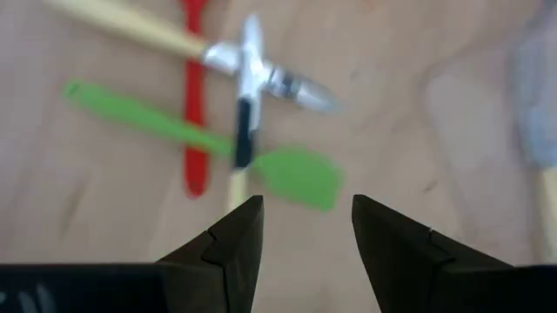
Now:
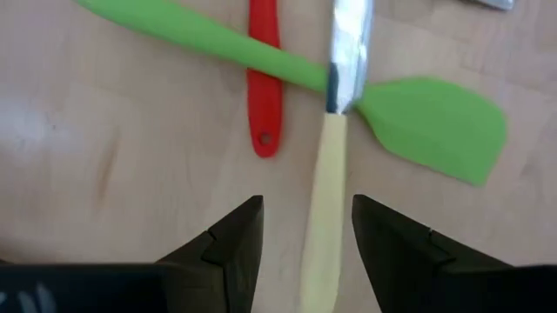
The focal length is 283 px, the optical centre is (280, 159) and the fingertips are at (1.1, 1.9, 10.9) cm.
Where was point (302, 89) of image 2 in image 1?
[219, 155]
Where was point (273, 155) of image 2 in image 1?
[199, 197]
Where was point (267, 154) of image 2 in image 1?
[195, 197]
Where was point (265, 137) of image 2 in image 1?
[194, 186]
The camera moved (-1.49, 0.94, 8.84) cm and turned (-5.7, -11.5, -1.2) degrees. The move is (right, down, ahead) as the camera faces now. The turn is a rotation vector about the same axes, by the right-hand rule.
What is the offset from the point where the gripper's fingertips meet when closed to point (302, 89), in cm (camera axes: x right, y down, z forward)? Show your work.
Same point in image 1: (219, 155)
Lens distortion: small
With the camera's turn undone = (219, 155) rotated by (5.7, 11.5, 1.2) degrees = (277, 126)
Parallax in y = 126 - 89 = 37 px
Pixels from centre = 126 - 159 = -33 px
Depth = (focal length · move down - pixels from centre · move ahead) / parallax = (283 · 0.94 - (-33) · 8.84) / 37 = (266.02 - (-291.72)) / 37 = 557.74 / 37 = 15.1 cm
Right of the camera = (x - centre x) · depth / focal length = (302 - 280) · 15.1 / 283 = 1.2 cm
Down from the camera = (y - centre y) · depth / focal length = (89 - 159) · 15.1 / 283 = -3.7 cm
From the fingertips = (right, down, depth) - fingertips = (1.2, -3.7, 15.1) - (1.1, 1.9, 10.9) = (0.1, -5.6, 4.2) cm
If I closed now, would that point be between the fingertips? no
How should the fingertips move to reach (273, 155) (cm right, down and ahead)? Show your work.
Same point in image 1: (199, 197)
Lens distortion: small
With the camera's turn undone = (199, 197) rotated by (5.7, 11.5, 1.2) degrees = (258, 167)
Parallax in x = 258 - 273 = -15 px
Pixels from centre = 258 - 280 = -22 px
Depth = (focal length · move right - pixels from centre · move ahead) / parallax = (283 · (-1.49) - (-22) · 8.84) / (-15) = (-421.67 - (-194.48)) / (-15) = -227.19 / (-15) = 15.1 cm
Right of the camera = (x - centre x) · depth / focal length = (273 - 280) · 15.1 / 283 = -0.4 cm
Down from the camera = (y - centre y) · depth / focal length = (155 - 159) · 15.1 / 283 = -0.2 cm
From the fingertips = (right, down, depth) - fingertips = (-0.4, -0.2, 15.1) - (1.1, 1.9, 10.9) = (-1.5, -2.1, 4.2) cm
If I closed now, would that point be between the fingertips? no
